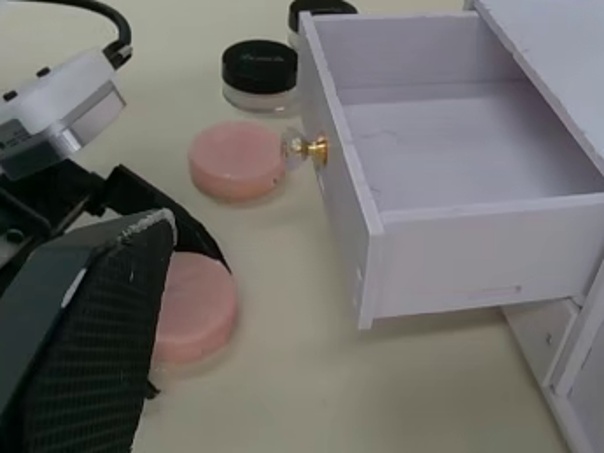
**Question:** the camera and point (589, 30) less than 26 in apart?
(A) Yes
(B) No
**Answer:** (A)

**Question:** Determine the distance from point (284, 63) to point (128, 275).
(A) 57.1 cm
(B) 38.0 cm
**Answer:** (B)

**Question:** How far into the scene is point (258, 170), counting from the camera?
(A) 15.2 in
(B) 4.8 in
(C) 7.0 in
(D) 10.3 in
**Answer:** (A)

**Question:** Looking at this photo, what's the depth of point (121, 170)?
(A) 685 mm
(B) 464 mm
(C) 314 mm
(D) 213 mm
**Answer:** (C)

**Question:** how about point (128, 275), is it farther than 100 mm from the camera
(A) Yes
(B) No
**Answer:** (B)

